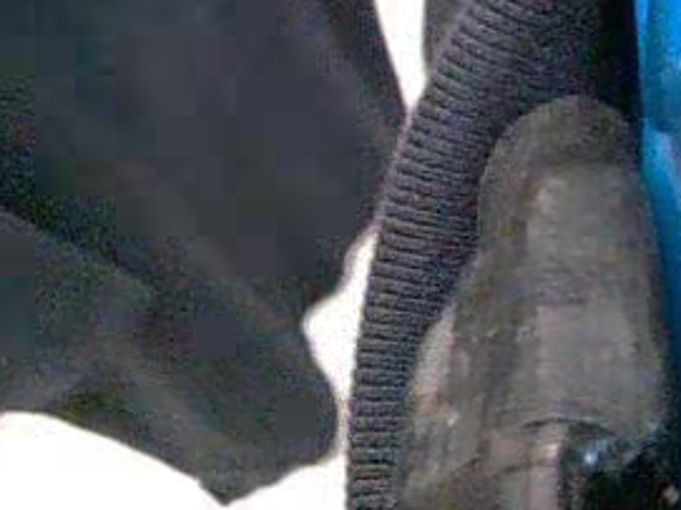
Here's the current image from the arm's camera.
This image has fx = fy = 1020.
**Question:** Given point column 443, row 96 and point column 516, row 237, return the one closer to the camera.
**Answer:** Point column 516, row 237.

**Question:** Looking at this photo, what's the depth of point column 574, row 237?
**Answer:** 6.7 cm.

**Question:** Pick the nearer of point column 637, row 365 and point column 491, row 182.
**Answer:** Point column 637, row 365.

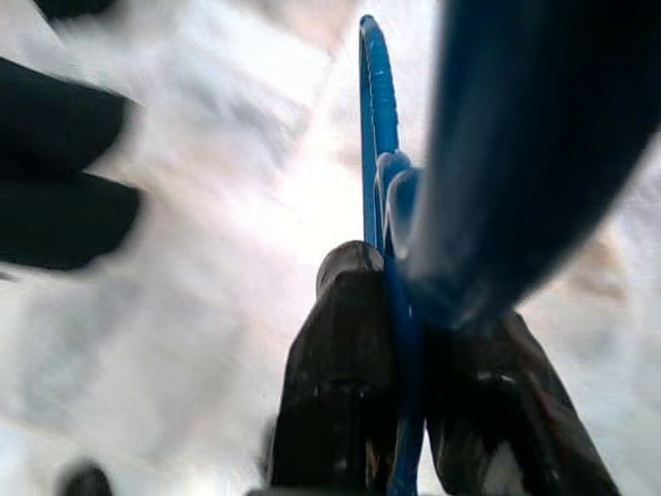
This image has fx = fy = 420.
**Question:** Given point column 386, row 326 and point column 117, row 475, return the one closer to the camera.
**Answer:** Point column 386, row 326.

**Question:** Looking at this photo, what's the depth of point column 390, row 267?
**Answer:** 7.9 cm.

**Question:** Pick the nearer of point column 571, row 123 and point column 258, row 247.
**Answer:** Point column 571, row 123.

